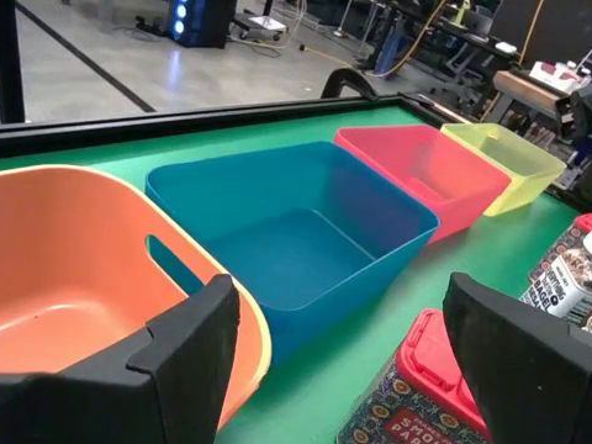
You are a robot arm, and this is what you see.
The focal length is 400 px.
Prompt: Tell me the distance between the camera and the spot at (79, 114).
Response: 2.160m from the camera.

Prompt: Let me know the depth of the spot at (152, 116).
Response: 0.421m.

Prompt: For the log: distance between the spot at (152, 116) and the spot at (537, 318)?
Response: It comes to 0.418m.

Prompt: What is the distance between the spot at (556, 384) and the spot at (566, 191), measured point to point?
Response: That's roughly 0.811m.

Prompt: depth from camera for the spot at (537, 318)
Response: Its depth is about 0.076m.

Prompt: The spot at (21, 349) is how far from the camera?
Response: Roughly 0.207m from the viewpoint.

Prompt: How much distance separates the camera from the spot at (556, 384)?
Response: About 0.064m from the camera.

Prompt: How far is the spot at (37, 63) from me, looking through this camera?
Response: 2.513m.

